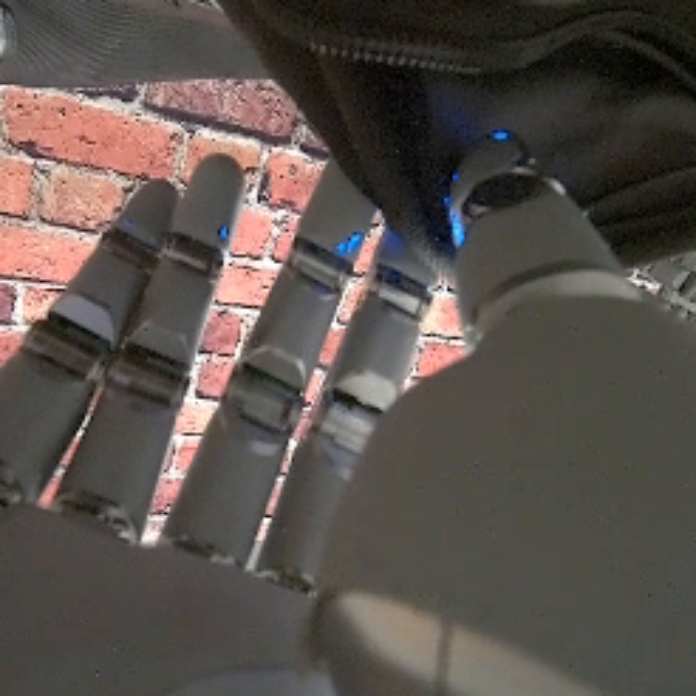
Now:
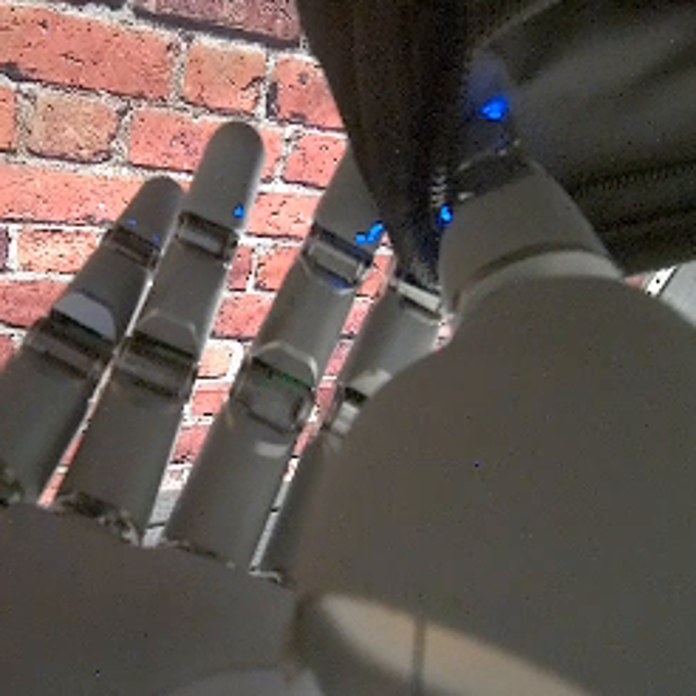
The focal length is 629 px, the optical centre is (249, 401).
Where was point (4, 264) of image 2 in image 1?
[9, 317]
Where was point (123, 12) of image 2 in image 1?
[133, 105]
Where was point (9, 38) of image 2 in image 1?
[31, 121]
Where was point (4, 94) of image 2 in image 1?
[21, 168]
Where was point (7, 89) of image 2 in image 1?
[24, 163]
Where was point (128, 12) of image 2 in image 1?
[138, 105]
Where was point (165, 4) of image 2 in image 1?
[171, 100]
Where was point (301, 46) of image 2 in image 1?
[293, 142]
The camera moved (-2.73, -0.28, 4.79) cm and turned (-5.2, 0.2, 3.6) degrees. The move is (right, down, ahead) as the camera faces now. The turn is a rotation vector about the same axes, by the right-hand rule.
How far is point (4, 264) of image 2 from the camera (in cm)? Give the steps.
Same point in image 1: (9, 317)
Lens distortion: small, but non-square pixels can throw off triangulation
Depth by eye ≈ 73.4 cm
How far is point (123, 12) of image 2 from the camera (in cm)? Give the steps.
Same point in image 1: (133, 105)
Lens distortion: small, but non-square pixels can throw off triangulation
Depth by eye ≈ 62.2 cm
